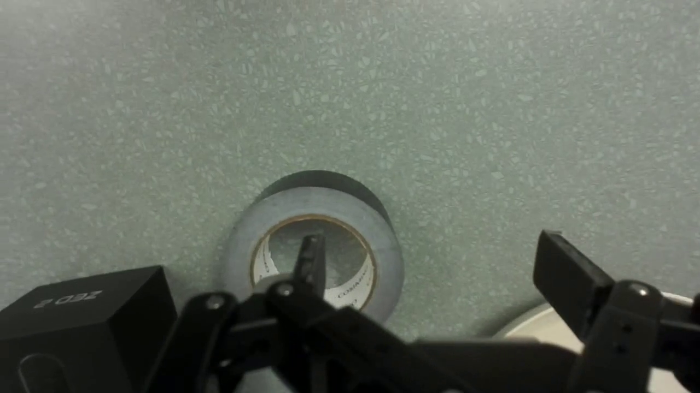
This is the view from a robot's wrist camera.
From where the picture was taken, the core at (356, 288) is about 28.9 cm away.
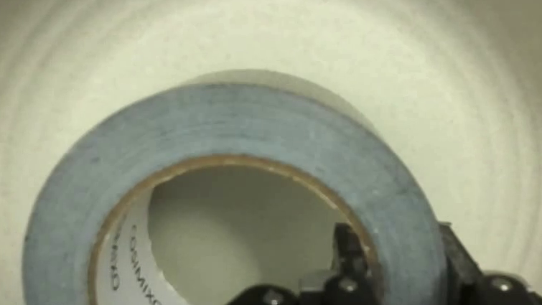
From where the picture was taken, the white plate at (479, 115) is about 20.3 cm away.
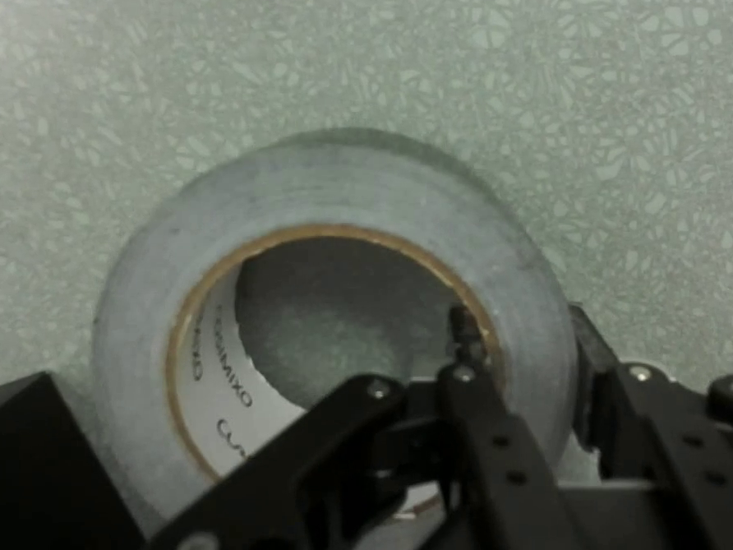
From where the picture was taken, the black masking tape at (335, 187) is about 13.2 cm away.
